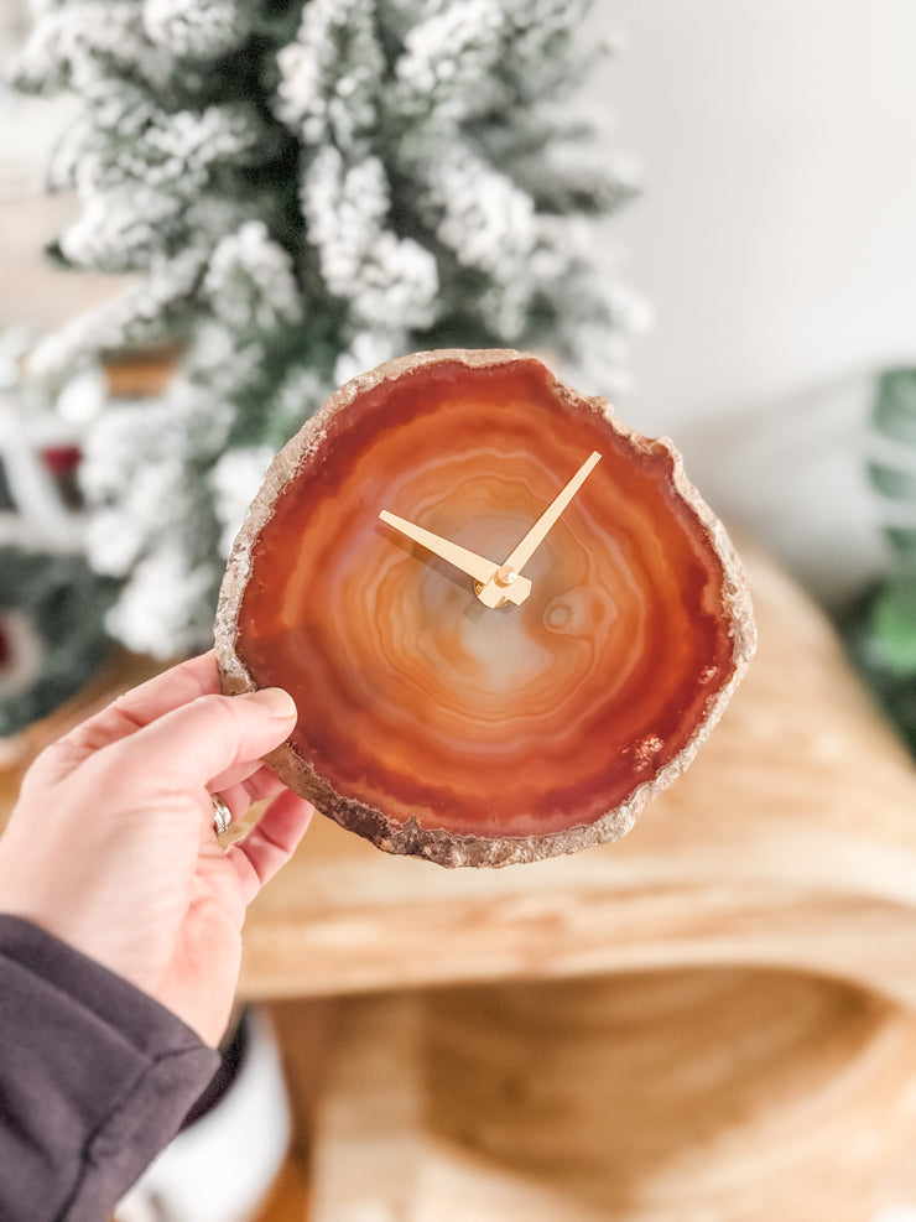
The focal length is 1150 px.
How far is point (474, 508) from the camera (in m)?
0.310
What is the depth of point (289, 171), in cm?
39.7
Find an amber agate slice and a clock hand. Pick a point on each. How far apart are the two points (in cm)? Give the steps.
Amber agate slice: at (454, 663), depth ~ 30.5 cm
Clock hand: at (536, 534), depth ~ 30.3 cm
Offset across the image ~ 4.0 cm
Depth offset = 30.5 - 30.3 = 0.2 cm
Total distance = sqrt(offset across the image**2 + depth offset**2) = sqrt(4.0**2 + 0.2**2) = 4.0 cm
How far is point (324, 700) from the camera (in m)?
0.302
